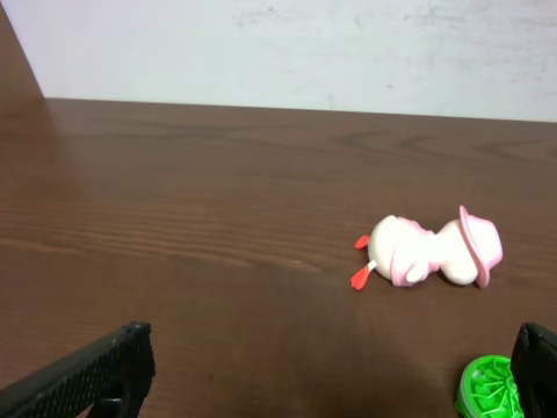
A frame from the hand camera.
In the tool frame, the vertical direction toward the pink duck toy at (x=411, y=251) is down.
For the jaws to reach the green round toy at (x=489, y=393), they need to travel 9.5 centimeters to the right, 12.1 centimeters down and 7.9 centimeters forward.
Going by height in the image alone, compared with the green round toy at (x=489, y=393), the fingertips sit higher.
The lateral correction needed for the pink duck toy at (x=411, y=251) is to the right.
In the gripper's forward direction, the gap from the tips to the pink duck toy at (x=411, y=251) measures 18.3 centimeters.
